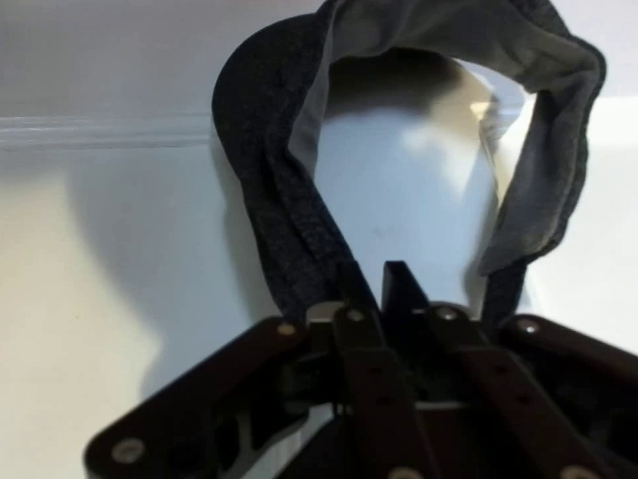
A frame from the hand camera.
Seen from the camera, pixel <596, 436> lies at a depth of 0.109 metres.
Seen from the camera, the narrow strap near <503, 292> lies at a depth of 0.217 metres.
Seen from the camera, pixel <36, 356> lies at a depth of 0.220 metres.
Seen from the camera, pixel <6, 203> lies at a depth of 0.281 metres.
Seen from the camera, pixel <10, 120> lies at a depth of 0.310 metres.
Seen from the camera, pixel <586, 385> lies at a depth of 0.110 metres.
